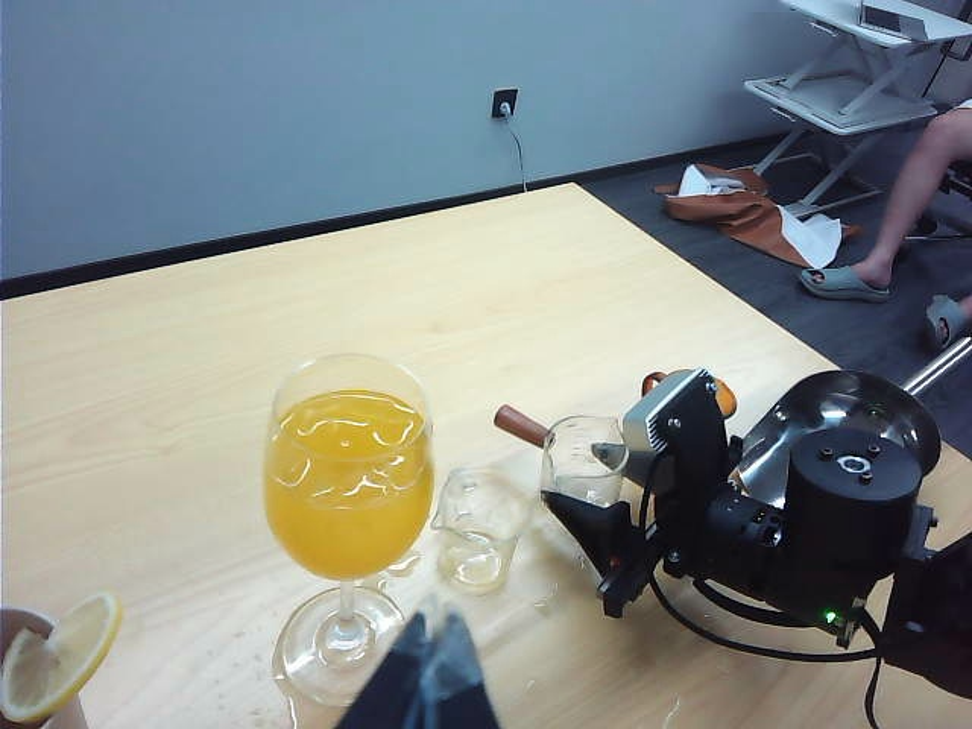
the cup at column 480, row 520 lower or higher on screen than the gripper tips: higher
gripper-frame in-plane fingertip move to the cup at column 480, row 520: left by 0.01 meters, then down by 0.26 meters
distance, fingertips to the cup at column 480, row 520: 0.41 meters
